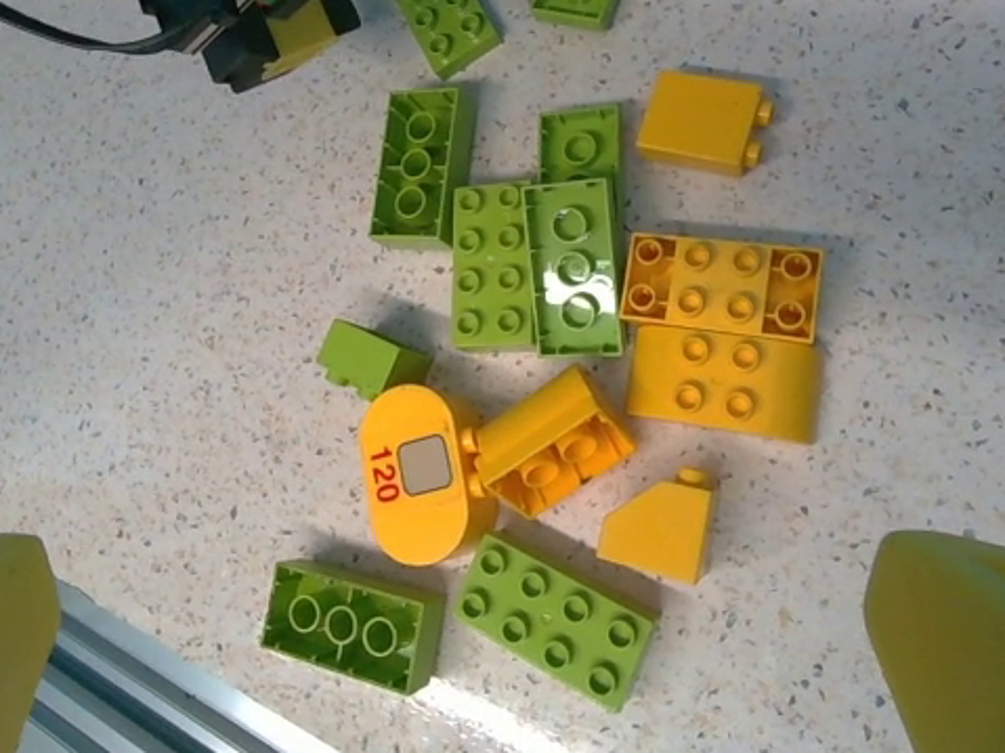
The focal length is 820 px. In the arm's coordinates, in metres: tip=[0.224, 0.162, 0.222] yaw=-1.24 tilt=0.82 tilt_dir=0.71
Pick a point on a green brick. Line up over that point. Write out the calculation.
Green brick: at (580, 632)
Going straight down, the gripper lands at: (676, 531)
Error right in the picture ≈ -0.035 m
Error up in the picture ≈ -0.032 m
Picture right, in the arm's axes = (cos(yaw), sin(yaw)) = (cos(-1.24), sin(-1.24)) = (0.325, -0.946)
Picture up, in the arm's axes = (-sin(yaw), cos(yaw)) = (0.946, 0.325)
Move = error right · picture right + error up · picture up = -0.035 · (0.325, -0.946) + (-0.032) · (0.946, 0.325) = (-0.042, 0.023) m
Target = tip + move = (0.224, 0.162) + (-0.042, 0.023) = (0.182, 0.185) m
Distance to move = √((-0.042)² + 0.023²) = 0.048 m
Already lined up (within 0.02 m)? 0.048 ≥ 0.02, so no
